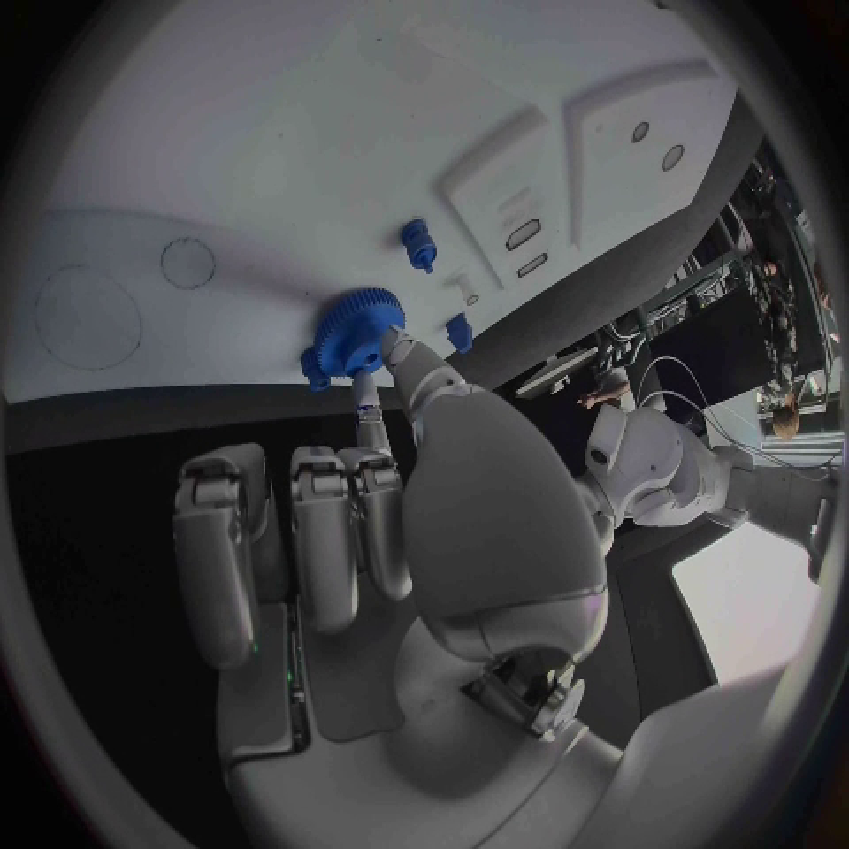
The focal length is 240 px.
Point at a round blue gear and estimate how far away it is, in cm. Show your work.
Pixel: (349, 335)
Opposite edges: (332, 376), (382, 291)
Size in the image = sqrt((382 - 332)^2 + (376 - 291)^2) = 99 px
True size ≈ 5.9 cm
Depth = focal length * true size / size in the image = 240 * 5.9 / 99 = 14.3 cm
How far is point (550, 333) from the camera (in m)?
0.36
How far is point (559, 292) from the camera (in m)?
0.23
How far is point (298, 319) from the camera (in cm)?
12.3
